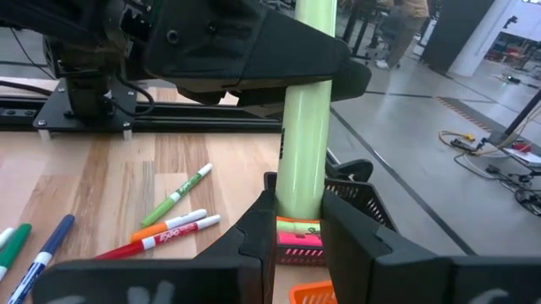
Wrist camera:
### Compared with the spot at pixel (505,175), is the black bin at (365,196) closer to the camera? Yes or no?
Yes.

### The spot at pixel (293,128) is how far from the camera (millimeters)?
97

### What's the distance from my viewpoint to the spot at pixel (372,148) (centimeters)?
240.4

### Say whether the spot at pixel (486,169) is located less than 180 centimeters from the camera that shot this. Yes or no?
No.

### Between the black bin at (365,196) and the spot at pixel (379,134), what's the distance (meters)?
2.480

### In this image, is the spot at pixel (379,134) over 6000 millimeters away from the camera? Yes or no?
No.

